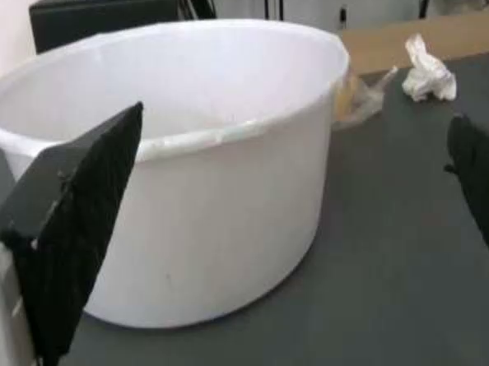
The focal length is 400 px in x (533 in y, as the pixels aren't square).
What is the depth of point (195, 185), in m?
0.182
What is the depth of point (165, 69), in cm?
35.8
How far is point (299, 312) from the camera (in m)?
0.225
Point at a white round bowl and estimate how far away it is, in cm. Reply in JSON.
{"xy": [198, 160], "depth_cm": 17.6}
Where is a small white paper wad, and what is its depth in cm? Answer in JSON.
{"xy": [430, 71], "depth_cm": 43.4}
